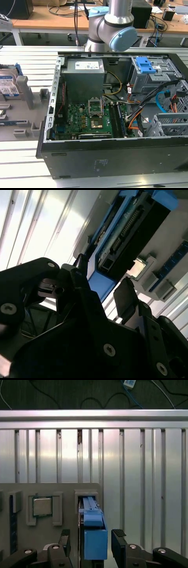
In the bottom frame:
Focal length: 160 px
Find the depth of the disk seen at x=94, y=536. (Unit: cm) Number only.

13.6

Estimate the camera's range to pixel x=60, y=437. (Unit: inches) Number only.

11.5

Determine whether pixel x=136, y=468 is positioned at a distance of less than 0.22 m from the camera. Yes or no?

no

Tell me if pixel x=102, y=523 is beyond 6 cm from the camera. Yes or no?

yes

